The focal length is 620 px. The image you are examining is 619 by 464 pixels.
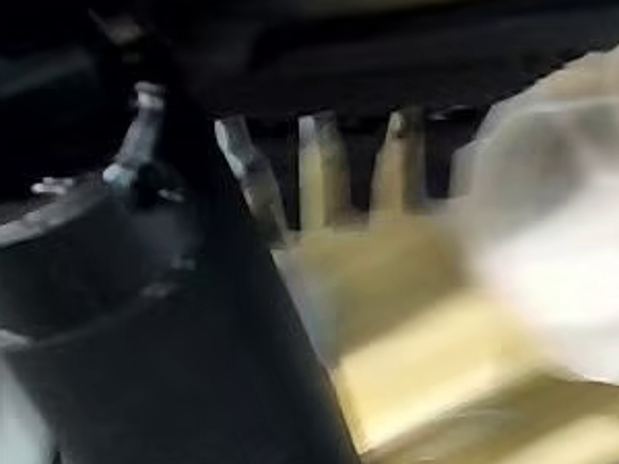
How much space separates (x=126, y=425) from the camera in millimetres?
63

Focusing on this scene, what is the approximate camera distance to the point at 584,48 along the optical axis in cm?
6.2

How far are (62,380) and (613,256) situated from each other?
0.991ft

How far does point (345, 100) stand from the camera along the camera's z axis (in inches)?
2.59

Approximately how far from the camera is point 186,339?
0.061 metres

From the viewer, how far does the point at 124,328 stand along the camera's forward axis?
2.32 inches

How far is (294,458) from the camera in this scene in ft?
0.227

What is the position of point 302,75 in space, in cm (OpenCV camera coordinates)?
(-0.1, -1.5, 6.1)

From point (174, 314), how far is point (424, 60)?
0.111 feet

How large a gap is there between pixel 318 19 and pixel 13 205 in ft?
0.106

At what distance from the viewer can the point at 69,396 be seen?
0.062m

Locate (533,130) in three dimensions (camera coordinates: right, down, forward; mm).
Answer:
(128, -57, 363)

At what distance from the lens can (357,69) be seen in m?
0.061

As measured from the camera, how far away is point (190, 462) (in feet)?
0.215

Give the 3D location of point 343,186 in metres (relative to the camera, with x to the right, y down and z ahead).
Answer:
(0.007, -0.009, 0.126)

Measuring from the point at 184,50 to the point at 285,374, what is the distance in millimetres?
35
